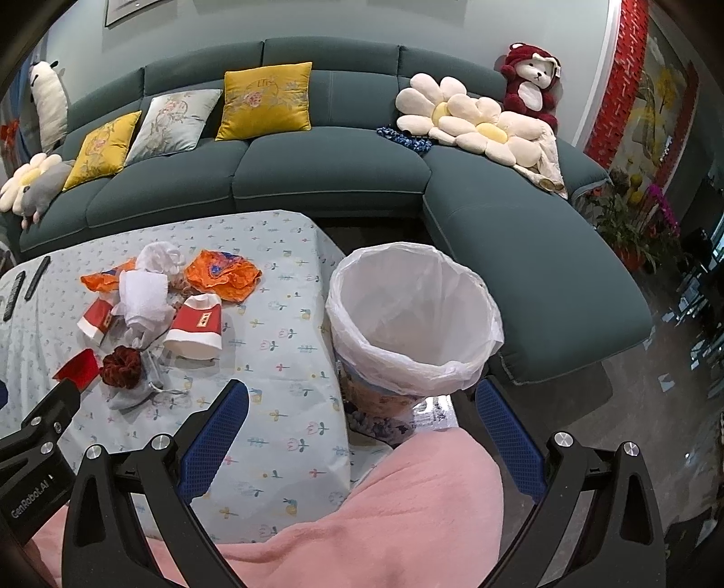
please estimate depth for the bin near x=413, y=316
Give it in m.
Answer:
0.569m
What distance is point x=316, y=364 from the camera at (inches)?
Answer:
13.5in
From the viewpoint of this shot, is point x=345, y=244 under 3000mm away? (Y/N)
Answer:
Y
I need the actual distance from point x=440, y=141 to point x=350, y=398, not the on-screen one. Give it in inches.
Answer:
46.2in
